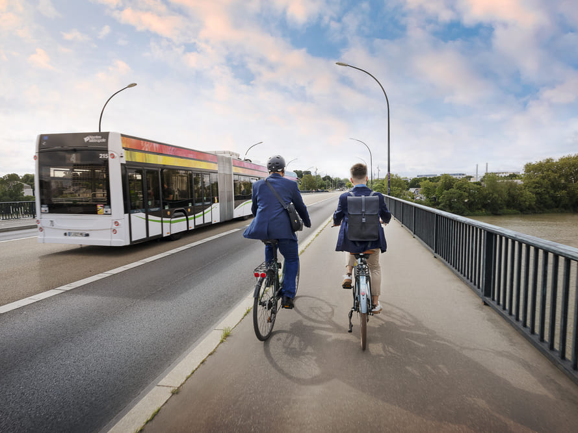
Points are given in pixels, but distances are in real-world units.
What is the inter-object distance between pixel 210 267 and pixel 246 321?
3.44 metres

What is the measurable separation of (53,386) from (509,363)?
373 cm

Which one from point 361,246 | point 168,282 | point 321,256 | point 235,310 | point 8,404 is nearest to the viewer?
point 8,404

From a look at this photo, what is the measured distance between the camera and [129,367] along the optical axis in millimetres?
3168

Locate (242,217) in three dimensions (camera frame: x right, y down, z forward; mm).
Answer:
(-2474, 74, 18840)

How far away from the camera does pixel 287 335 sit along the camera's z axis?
3.59 meters

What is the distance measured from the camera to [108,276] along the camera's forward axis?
6541mm

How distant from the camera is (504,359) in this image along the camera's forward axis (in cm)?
296

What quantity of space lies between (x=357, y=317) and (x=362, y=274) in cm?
81

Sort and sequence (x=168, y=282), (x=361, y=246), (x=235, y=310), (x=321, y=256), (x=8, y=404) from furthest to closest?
(x=321, y=256) → (x=168, y=282) → (x=235, y=310) → (x=361, y=246) → (x=8, y=404)

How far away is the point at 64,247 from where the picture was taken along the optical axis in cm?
1014

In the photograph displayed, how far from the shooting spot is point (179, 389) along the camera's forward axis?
104 inches

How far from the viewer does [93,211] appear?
8647 millimetres

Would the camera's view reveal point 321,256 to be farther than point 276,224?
Yes

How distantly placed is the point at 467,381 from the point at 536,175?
89.9 meters

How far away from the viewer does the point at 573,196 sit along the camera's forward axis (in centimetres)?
6782

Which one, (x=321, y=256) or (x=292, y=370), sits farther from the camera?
(x=321, y=256)

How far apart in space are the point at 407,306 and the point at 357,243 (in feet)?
4.39

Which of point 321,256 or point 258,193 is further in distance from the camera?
point 321,256

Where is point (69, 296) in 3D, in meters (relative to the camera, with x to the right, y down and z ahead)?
(-3.25, 1.20, 5.34)

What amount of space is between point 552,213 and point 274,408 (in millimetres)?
80694

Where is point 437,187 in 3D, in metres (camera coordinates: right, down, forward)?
(32.91, -6.44, 77.13)

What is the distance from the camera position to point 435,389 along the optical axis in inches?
101
